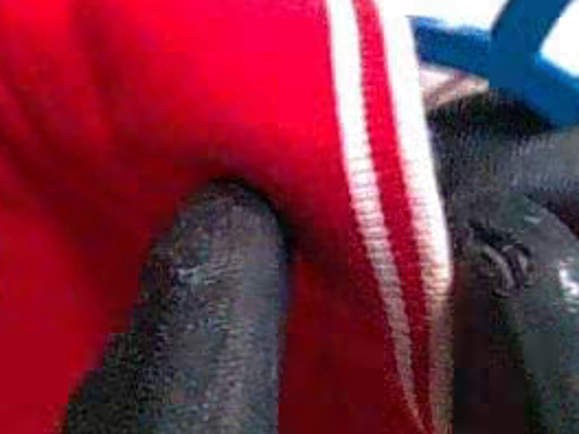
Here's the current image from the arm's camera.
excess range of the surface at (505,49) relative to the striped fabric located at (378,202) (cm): 2.6
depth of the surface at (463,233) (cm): 8.3
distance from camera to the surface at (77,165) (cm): 10.2
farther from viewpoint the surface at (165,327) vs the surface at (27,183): surface at (27,183)
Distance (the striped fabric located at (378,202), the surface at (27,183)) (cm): 4.7
